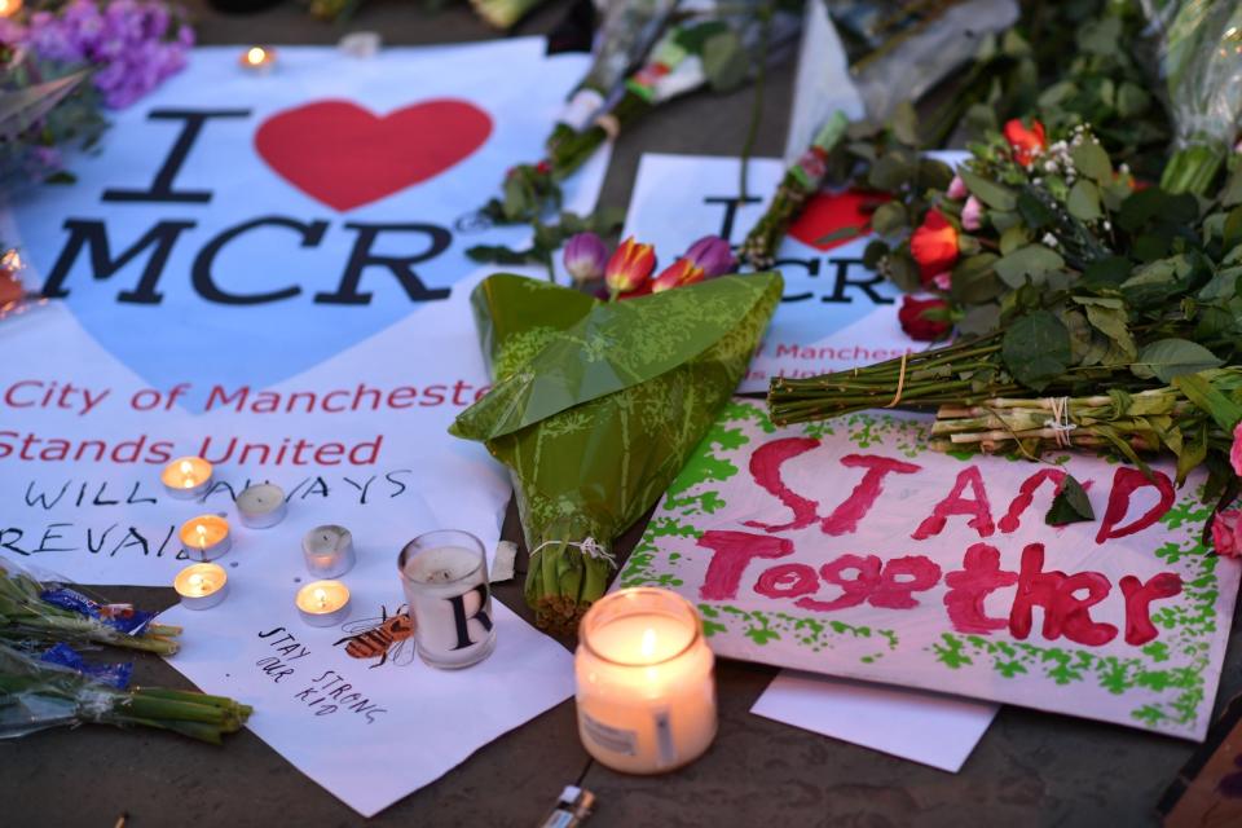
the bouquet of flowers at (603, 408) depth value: 4.7 ft
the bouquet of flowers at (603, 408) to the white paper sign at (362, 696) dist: 0.8 ft
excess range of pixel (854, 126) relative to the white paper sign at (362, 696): 1.6 ft
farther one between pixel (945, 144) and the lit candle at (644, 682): pixel (945, 144)
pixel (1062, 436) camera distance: 4.7 ft
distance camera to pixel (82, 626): 4.5 ft
